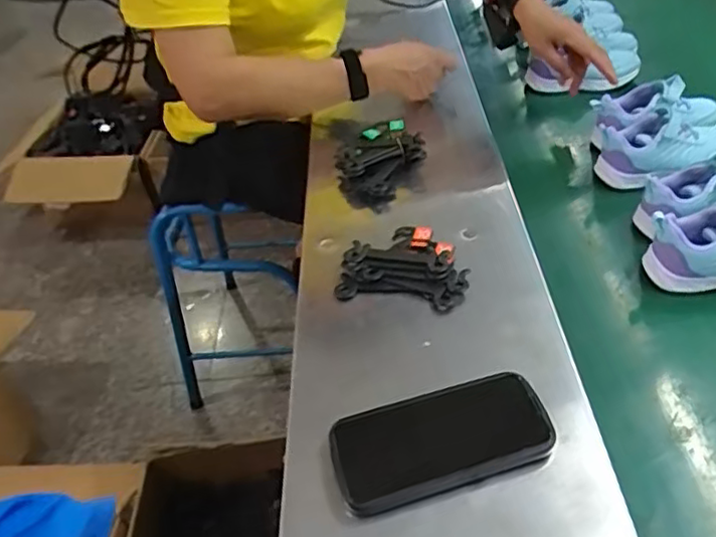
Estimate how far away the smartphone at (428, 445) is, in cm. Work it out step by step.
Opposite edges: (335, 480), (546, 409)
Actual size parallel to the image plane: about 17.0 cm
Size in pixels = sqrt((546 - 335)^2 + (480 - 409)^2) = 223 px
Focal length: about 640 px
Depth = focal length * actual size / size in pixels = 640 * 17.0 / 223 = 48.8 cm
